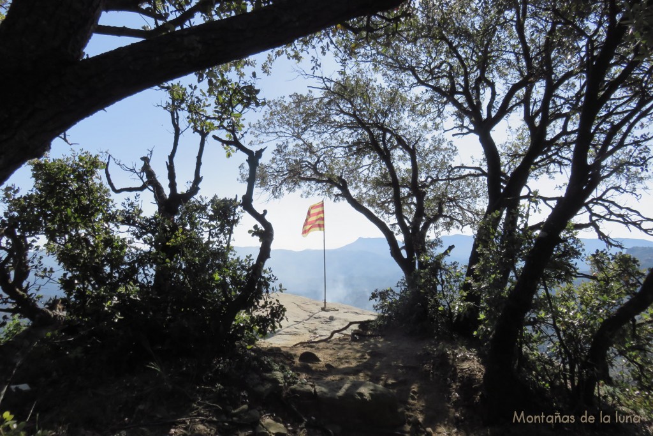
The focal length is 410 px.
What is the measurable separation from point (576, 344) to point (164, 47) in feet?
16.0

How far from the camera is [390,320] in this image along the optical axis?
9.18 metres

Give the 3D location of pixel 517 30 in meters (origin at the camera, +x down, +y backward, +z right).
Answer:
(-3.75, -8.18, 3.83)

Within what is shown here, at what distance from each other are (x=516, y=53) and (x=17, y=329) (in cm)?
1072

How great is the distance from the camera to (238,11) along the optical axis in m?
4.11

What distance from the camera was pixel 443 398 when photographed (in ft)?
17.3

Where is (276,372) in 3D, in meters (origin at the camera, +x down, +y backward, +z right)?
(1.77, -4.67, -0.57)

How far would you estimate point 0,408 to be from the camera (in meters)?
3.56

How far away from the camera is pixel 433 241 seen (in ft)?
42.0

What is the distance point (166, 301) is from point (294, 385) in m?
1.74

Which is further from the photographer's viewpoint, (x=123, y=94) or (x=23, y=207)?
(x=23, y=207)

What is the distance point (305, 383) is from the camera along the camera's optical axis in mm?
4688

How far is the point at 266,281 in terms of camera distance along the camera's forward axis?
5129mm

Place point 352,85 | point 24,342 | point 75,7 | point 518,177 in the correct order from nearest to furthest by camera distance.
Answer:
point 75,7, point 24,342, point 518,177, point 352,85

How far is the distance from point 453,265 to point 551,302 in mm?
2846

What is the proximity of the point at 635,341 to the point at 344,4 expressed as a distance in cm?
483

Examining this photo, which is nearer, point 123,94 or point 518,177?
point 123,94

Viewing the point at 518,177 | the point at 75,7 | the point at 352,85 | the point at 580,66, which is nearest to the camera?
the point at 75,7

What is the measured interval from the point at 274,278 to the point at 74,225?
2.40 meters

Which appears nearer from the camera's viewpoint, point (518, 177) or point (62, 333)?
point (62, 333)

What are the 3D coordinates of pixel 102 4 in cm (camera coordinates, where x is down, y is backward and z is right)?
(-109, -209, -115)

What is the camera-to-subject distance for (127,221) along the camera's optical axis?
5359 mm

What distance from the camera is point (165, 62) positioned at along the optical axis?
199 cm
